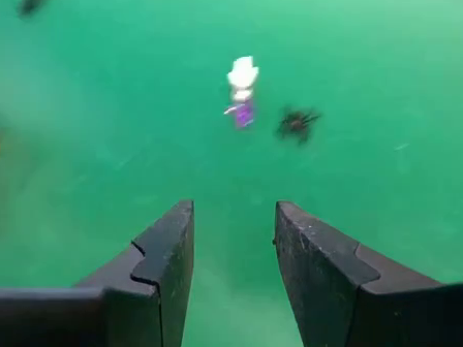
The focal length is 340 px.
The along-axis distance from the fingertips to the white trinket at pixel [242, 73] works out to 7.2 inches.
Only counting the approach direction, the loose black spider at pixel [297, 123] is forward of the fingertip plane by 6.0 inches.
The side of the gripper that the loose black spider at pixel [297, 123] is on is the right.
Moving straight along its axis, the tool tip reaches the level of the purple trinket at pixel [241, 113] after 6.7 inches.
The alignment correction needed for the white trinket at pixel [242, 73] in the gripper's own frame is 0.6 inches right and 1.1 inches up.
